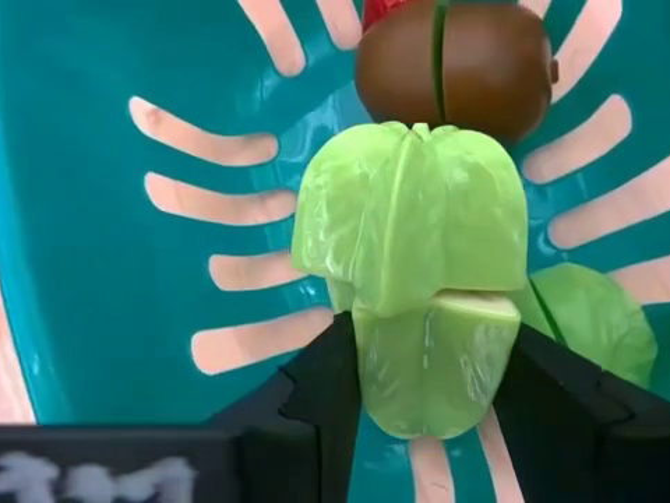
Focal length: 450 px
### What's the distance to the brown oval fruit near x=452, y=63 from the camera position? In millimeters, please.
124 mm

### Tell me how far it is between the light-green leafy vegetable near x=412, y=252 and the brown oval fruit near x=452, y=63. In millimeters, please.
72 mm

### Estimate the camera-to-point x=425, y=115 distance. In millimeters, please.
133 mm

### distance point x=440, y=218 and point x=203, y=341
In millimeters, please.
85 mm

